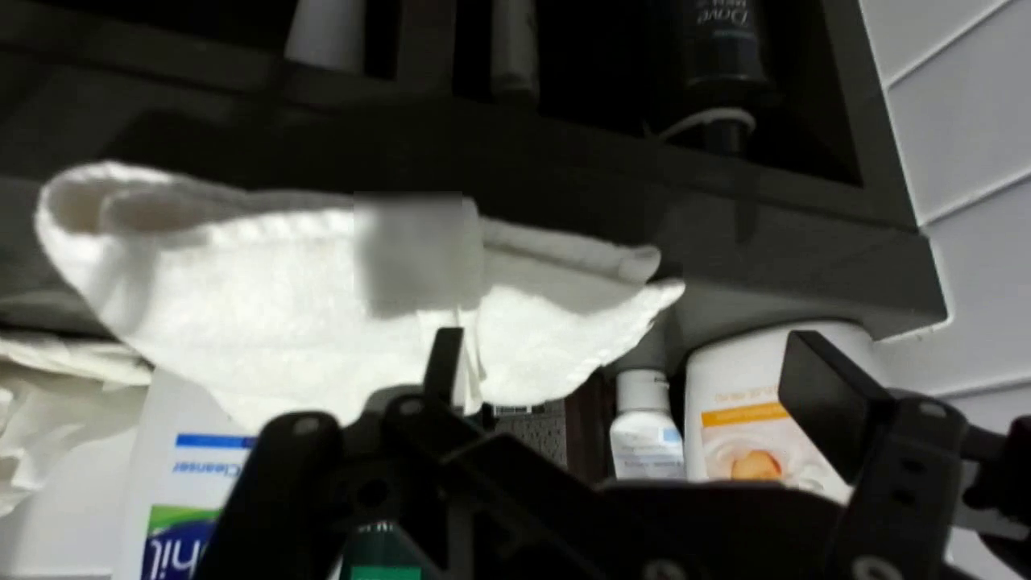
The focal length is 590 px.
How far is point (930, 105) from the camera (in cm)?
26.8
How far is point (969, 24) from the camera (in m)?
0.26
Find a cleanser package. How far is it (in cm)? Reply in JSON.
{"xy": [189, 482], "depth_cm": 26.8}
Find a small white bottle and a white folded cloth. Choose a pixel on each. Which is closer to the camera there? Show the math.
Small white bottle: pixel (645, 435), depth ≈ 32.2 cm
White folded cloth: pixel (273, 299), depth ≈ 16.4 cm
Compare the depths: 16.4 < 32.2
Closer to the camera: white folded cloth
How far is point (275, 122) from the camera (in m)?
0.18
